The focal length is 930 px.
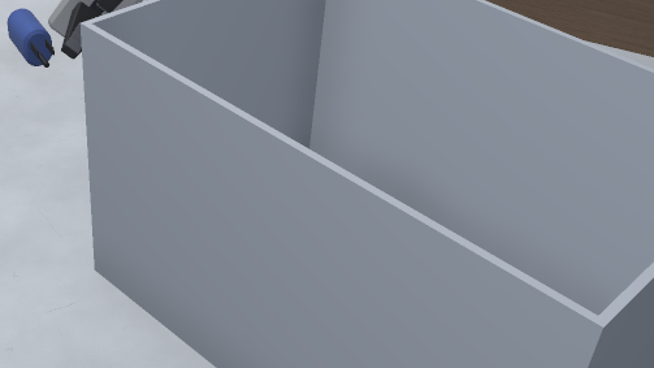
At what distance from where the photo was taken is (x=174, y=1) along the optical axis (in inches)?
20.40

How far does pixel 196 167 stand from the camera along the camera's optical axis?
458 mm

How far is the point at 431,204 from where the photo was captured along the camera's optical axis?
636 mm

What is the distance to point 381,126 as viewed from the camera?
638mm

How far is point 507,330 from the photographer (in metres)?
0.361

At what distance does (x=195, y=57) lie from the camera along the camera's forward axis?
553 mm

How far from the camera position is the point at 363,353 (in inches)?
16.78

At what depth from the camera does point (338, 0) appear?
620 mm

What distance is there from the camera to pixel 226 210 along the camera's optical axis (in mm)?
455

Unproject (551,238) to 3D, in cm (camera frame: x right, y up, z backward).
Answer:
(13.7, -3.4, -57.9)
